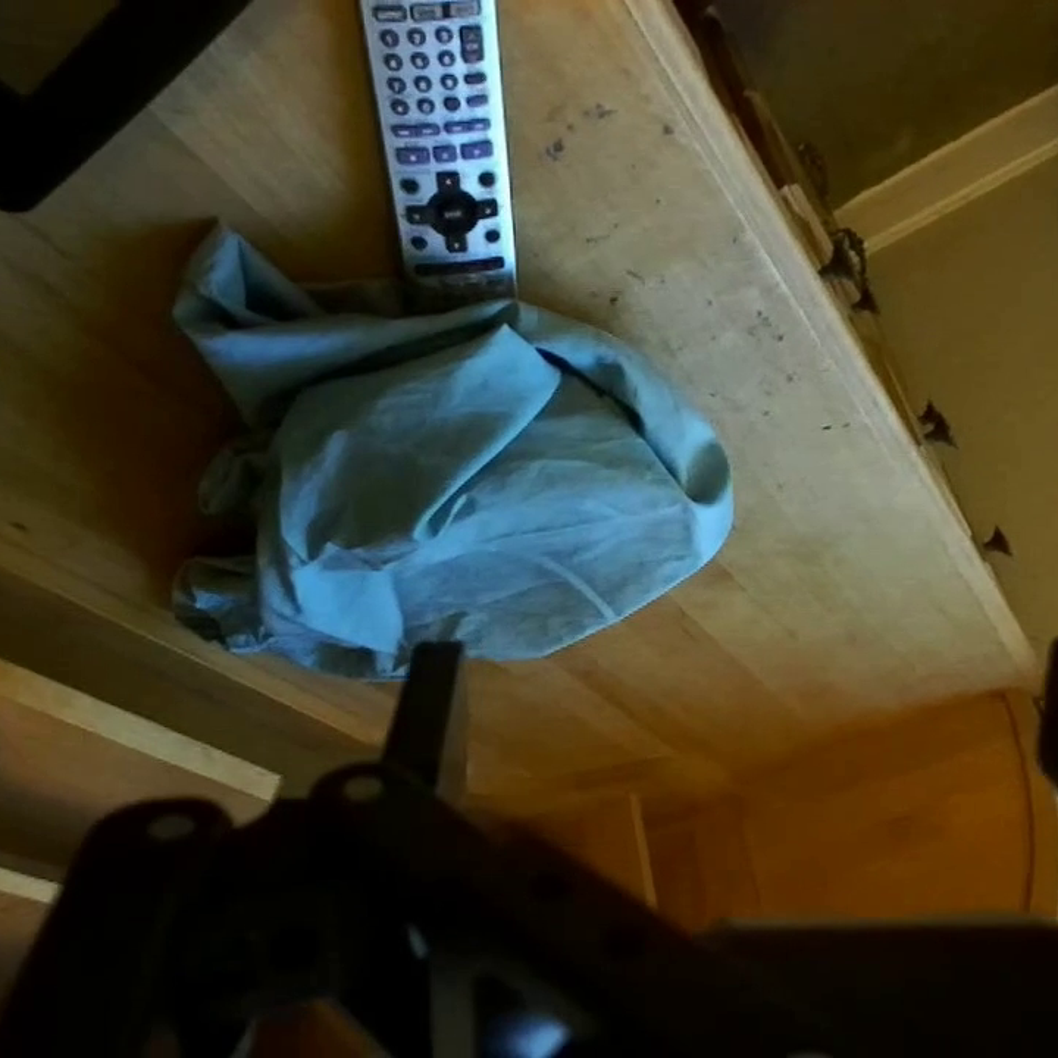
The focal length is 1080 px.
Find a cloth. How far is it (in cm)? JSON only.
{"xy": [492, 485], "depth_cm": 48.0}
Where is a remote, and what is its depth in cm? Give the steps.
Position in the image: (450, 149)
Edge pixels: (382, 152), (505, 142)
Span in pixels = sqrt((505 - 382)**2 + (152 - 142)**2) = 123 px
Actual span ~ 5.0 cm
Depth = focal length * actual span / span in pixels = 1080 * 5.0 / 123 = 43.9 cm
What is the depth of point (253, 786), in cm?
57.8
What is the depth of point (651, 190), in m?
0.50
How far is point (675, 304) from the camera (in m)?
0.56
